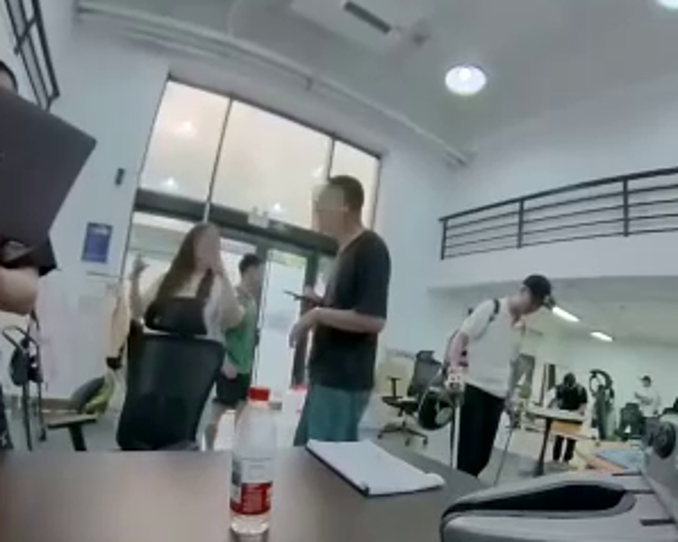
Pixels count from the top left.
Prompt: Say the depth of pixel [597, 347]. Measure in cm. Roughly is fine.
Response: 502 cm.

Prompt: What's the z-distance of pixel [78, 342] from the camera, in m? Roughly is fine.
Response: 2.83 m.

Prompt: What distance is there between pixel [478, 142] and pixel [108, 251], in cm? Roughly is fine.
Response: 566 cm.

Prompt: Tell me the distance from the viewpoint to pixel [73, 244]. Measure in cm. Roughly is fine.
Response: 313 cm.

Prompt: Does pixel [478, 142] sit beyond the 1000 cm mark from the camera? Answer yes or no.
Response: No.

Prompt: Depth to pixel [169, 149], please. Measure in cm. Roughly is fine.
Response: 411 cm.

